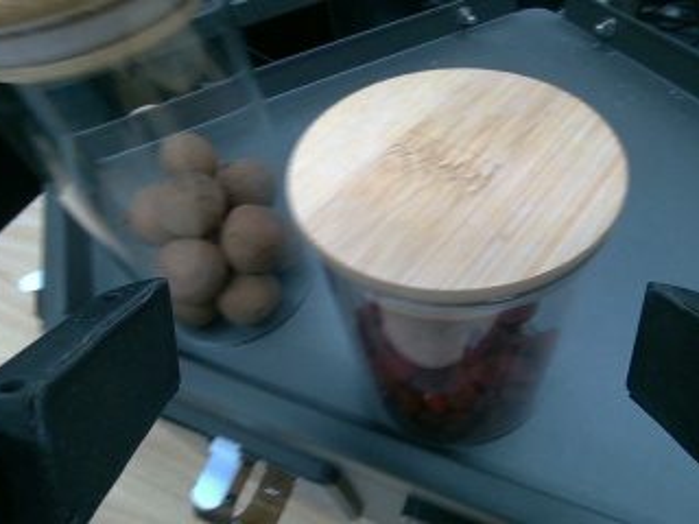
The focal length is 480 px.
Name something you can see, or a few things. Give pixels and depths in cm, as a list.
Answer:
- bamboo lid [457, 173]: 9.4 cm
- red-filled jar [455, 271]: 8.0 cm
- nut jar [208, 234]: 15.2 cm

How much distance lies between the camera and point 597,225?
0.266 feet

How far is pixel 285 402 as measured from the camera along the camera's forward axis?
0.462 ft

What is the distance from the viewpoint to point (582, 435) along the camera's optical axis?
0.461 feet

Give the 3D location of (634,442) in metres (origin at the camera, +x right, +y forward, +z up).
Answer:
(0.084, 0.137, -0.053)

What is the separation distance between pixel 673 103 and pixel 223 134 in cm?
21.7

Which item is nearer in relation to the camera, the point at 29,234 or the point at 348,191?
the point at 348,191

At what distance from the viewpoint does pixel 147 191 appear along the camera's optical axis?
12.2 cm

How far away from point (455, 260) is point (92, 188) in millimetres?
92

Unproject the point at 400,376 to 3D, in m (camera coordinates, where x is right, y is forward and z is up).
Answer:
(0.013, 0.118, -0.029)

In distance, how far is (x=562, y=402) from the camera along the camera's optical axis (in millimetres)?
147

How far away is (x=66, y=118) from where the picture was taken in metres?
0.102

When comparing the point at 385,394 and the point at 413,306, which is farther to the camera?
the point at 385,394

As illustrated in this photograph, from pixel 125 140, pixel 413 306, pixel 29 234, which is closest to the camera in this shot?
pixel 413 306

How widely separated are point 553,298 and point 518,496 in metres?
0.059

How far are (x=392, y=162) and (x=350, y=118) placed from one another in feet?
0.063

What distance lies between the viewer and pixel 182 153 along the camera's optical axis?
118 mm

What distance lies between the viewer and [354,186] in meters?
0.096
